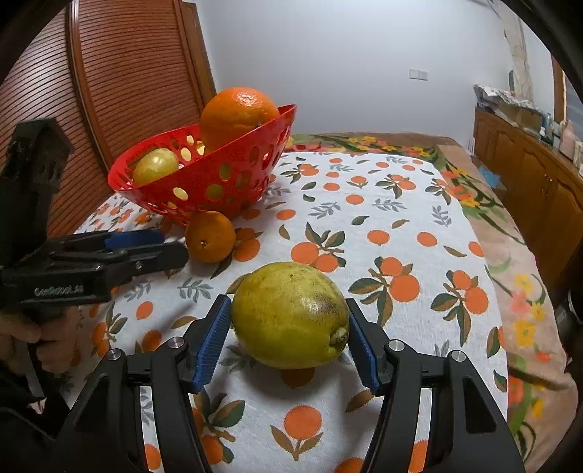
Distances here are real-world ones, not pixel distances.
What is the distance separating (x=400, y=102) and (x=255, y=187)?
2.042 m

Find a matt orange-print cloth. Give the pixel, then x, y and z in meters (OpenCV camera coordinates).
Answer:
(400, 203), at (0.130, -0.043, 0.227)

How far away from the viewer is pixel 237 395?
113mm

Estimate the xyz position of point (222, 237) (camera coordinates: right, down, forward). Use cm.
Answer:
(-5.3, -0.3, 18.5)

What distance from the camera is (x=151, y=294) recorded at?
0.185m

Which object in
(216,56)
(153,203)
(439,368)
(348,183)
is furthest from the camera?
(216,56)

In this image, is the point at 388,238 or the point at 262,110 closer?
the point at 262,110

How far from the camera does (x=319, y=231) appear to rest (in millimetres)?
214

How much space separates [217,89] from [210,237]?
244.2 cm

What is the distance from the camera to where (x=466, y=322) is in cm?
11.5

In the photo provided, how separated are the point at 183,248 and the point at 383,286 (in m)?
0.150

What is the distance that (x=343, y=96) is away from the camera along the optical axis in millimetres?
1663

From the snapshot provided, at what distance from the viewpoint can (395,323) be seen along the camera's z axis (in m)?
0.132

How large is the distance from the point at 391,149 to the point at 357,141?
0.216 meters

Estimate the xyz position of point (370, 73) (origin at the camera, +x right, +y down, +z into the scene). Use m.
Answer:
(0.733, -1.450, 1.431)

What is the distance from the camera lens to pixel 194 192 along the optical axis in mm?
177

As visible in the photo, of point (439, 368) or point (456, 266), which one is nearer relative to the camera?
point (439, 368)

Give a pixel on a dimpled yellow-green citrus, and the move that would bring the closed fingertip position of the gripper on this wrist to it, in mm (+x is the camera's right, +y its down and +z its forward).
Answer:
[289,314], offset (0, -8, -47)

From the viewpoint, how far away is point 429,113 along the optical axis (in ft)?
4.841
